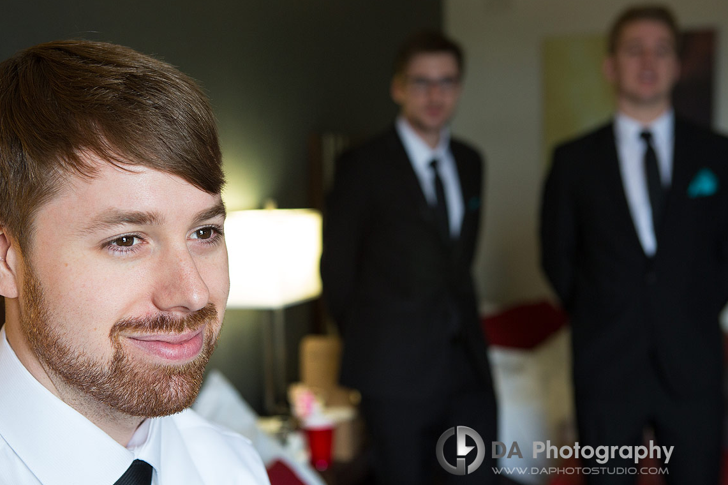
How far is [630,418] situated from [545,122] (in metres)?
3.37

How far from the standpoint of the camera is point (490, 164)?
17.4ft

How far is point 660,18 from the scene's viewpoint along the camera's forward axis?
7.46 ft

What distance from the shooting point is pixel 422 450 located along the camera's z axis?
242cm

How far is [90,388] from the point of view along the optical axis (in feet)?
2.30

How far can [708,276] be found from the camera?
222 cm

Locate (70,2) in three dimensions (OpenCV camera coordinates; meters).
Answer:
(-0.41, -0.33, 0.97)

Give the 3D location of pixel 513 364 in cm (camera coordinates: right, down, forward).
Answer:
(74, 60, 346)

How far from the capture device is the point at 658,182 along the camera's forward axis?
2261 millimetres

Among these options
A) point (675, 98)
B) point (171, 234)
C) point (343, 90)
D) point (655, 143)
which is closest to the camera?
point (171, 234)

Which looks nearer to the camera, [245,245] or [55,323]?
[55,323]

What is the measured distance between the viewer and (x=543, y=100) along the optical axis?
514 centimetres

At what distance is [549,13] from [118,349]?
4.97 m

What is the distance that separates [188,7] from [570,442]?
7.47 ft

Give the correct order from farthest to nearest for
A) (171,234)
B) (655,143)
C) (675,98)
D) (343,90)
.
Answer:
(675,98)
(343,90)
(655,143)
(171,234)

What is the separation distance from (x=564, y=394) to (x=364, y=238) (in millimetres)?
1309

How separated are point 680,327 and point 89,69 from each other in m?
2.00

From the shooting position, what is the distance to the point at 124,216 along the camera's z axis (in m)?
0.65

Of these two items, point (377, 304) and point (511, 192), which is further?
point (511, 192)

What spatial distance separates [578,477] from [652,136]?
122cm

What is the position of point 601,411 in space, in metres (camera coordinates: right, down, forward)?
(0.74, 0.52, 2.17)

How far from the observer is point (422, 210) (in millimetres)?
2384

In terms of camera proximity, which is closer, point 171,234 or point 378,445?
point 171,234
